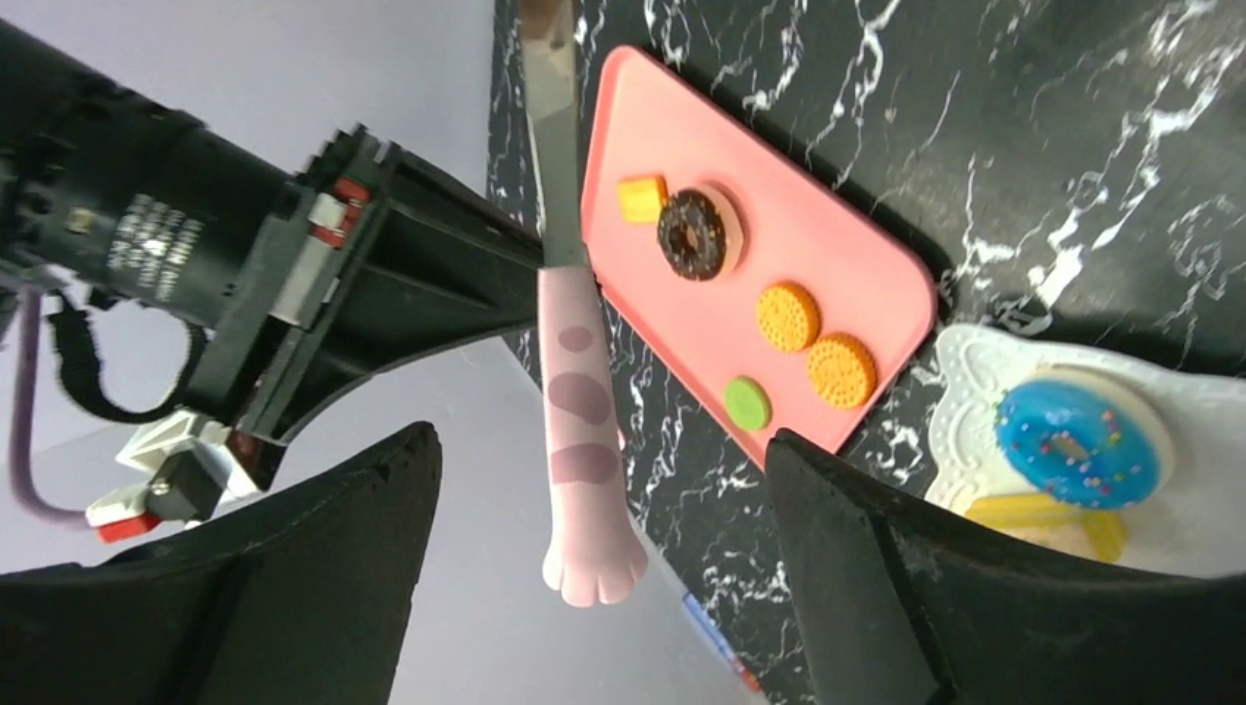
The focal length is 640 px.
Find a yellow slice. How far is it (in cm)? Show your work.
Pixel: (789, 322)
Opposite edges: (764, 292), (813, 342)
Size in the image = √((813 − 764)² + (342 − 292)²) = 70 px
Real size ≈ 4.7 cm
Depth = focal length × real size ÷ size in the image = 640 × 4.7 ÷ 70 = 43.0 cm
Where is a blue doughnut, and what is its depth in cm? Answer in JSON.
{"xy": [1079, 448], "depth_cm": 27.7}
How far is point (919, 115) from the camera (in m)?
0.315
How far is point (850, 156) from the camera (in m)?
0.355
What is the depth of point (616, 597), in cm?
17.6
